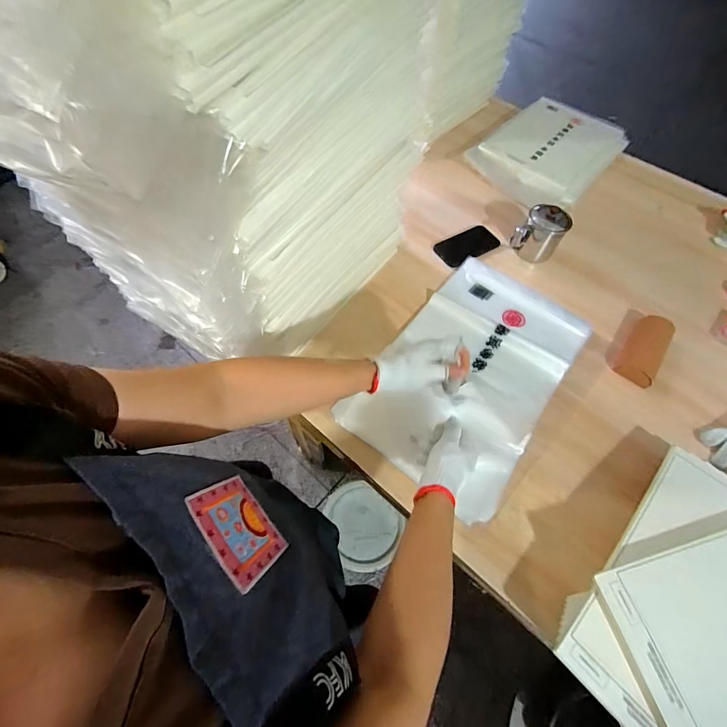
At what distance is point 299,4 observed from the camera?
10.82 inches

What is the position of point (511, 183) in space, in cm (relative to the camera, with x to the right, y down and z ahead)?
(37.3, -45.2, 91.1)

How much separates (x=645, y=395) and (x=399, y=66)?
66.7 centimetres

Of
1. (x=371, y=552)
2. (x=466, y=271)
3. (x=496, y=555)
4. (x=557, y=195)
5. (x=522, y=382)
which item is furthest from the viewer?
(x=371, y=552)

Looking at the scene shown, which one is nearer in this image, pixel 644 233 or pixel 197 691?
pixel 197 691

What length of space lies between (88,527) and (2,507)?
40 millimetres

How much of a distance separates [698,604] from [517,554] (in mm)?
222

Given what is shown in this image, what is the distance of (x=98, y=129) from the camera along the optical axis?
0.207 m

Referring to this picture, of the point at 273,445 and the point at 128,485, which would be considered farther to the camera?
the point at 273,445

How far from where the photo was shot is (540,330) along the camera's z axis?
2.315ft

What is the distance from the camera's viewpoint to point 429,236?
84.6 centimetres

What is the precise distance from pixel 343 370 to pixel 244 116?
279 millimetres

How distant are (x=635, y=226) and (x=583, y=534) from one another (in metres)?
0.745

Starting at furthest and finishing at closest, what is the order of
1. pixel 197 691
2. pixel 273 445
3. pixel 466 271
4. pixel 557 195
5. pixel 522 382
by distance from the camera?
pixel 273 445
pixel 557 195
pixel 466 271
pixel 522 382
pixel 197 691

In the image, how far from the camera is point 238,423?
0.412 metres

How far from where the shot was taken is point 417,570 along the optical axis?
0.380 m

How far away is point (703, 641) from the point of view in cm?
45.2

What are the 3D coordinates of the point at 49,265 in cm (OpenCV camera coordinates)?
(-167.7, -52.4, 194.0)

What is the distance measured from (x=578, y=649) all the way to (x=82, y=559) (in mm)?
520

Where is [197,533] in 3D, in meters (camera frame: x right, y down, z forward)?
(-0.120, 0.124, 0.263)

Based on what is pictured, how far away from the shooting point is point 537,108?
41.31 inches

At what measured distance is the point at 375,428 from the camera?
2.450ft

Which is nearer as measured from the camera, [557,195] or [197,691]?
[197,691]
